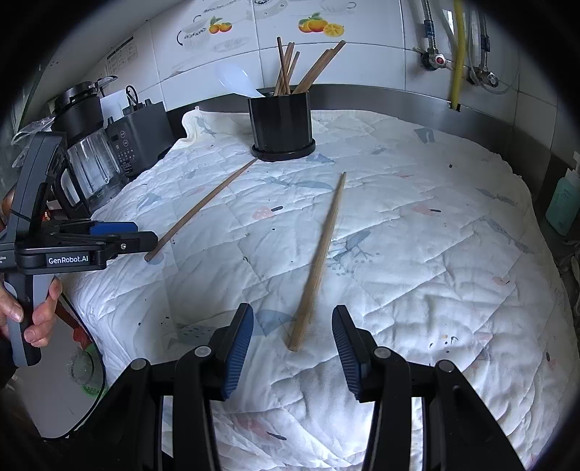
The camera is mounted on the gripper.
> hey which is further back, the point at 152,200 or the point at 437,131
The point at 437,131
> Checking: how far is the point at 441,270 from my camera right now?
15.2cm
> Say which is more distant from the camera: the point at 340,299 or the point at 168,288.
The point at 168,288
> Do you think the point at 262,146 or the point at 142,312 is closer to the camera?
The point at 142,312
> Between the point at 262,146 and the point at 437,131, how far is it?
37.0cm
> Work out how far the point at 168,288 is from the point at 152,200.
19.9cm
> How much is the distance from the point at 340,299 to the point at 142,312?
16.4cm
